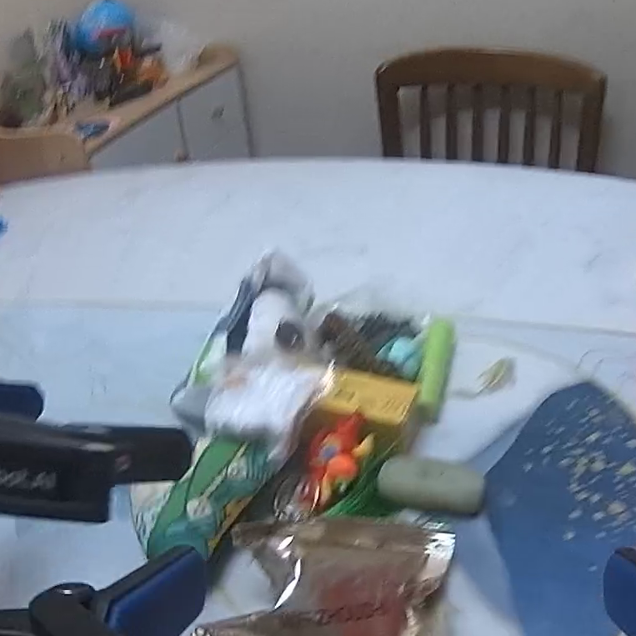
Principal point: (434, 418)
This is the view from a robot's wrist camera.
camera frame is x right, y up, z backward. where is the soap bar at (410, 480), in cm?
(0.0, -3.5, -30.3)

